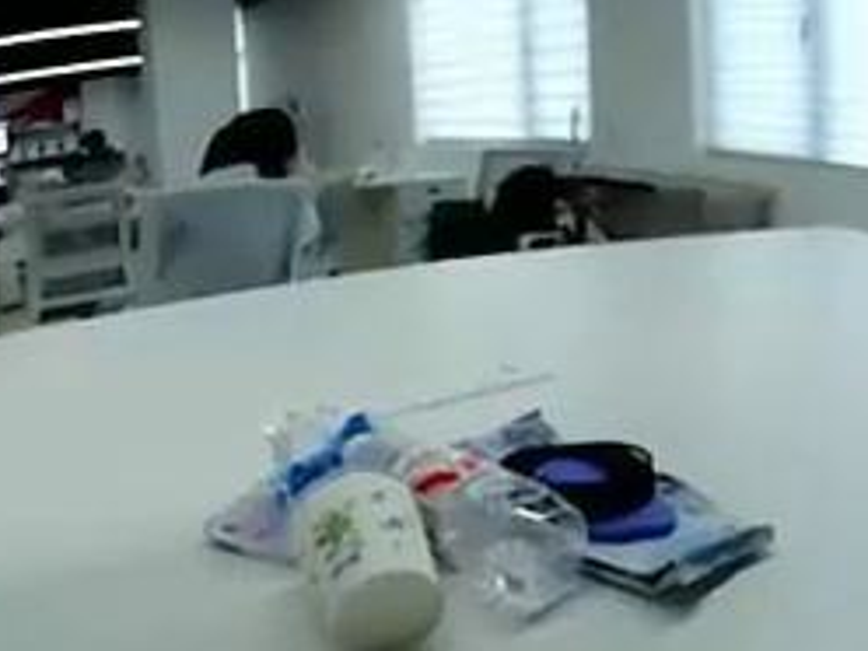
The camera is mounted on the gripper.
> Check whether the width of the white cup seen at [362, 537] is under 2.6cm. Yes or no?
no
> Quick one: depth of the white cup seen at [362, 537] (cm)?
34.7
